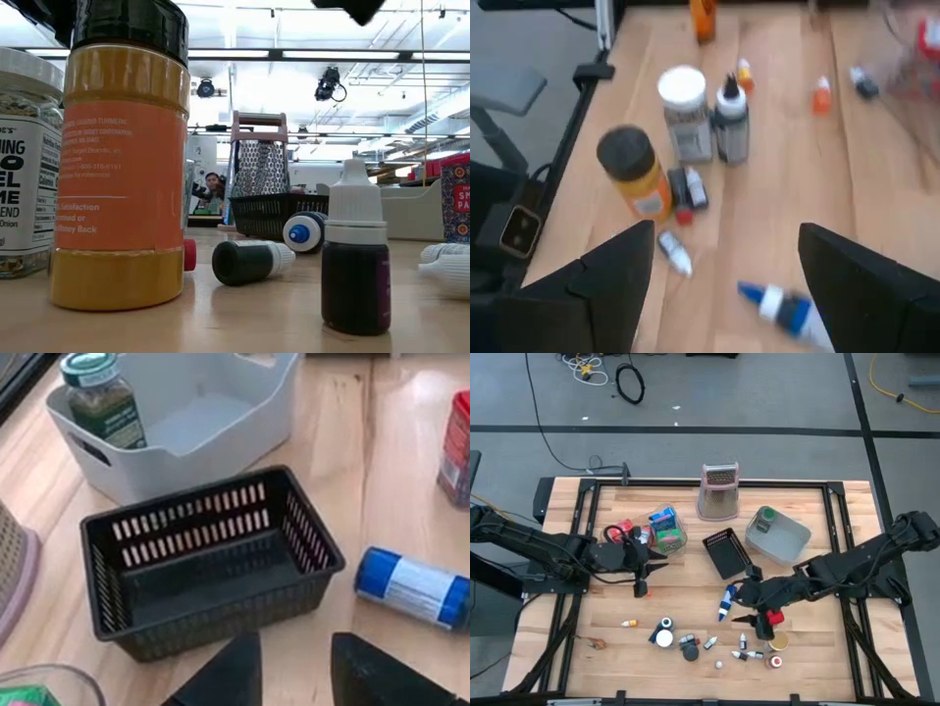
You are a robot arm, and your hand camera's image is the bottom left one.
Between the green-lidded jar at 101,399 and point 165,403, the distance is 10.6 centimetres.
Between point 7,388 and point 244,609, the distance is 44.1 centimetres.
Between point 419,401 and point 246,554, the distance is 26.3 centimetres.
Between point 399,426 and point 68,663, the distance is 36.4 centimetres.
